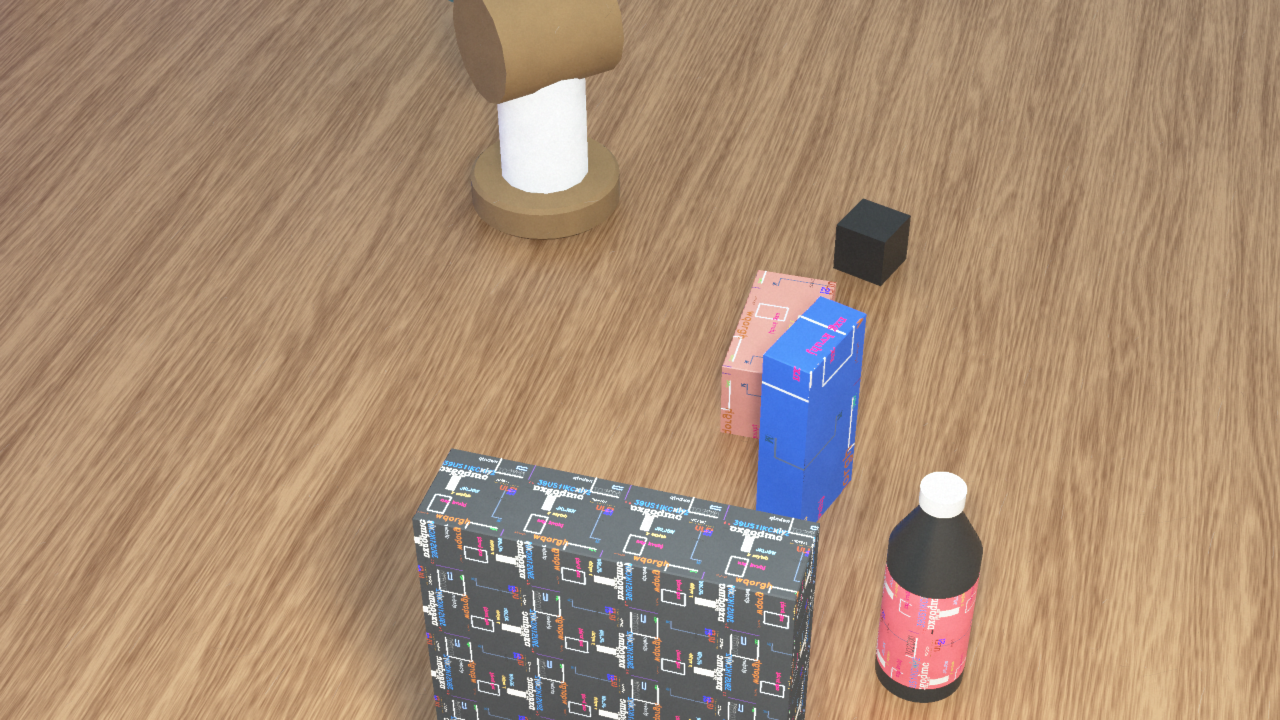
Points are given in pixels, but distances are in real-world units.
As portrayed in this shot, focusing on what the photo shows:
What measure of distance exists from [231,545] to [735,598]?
1.909ft

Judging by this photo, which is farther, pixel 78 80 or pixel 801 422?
pixel 78 80

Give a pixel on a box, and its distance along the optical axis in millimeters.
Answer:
(810,411), 1314 millimeters

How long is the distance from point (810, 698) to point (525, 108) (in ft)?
2.06

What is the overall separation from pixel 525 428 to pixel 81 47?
0.80 m

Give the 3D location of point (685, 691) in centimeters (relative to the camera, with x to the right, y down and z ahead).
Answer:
(2.5, 18.3, 100.6)

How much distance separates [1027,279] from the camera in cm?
164.7

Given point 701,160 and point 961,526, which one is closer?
point 961,526

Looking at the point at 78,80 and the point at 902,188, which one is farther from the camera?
the point at 78,80

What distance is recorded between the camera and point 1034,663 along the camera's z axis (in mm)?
1304

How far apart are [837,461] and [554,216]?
41.7cm

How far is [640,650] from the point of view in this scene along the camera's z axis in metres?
1.00

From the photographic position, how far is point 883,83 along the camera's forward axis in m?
1.91

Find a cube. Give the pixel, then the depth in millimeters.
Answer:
[871,242], 1619 millimeters

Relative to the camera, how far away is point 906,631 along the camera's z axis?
1237 mm

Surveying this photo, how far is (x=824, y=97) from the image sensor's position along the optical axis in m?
1.89

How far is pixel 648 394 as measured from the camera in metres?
1.53

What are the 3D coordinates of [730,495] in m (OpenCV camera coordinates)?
(0.072, 0.107, 1.437)

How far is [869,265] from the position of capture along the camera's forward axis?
163.5 cm
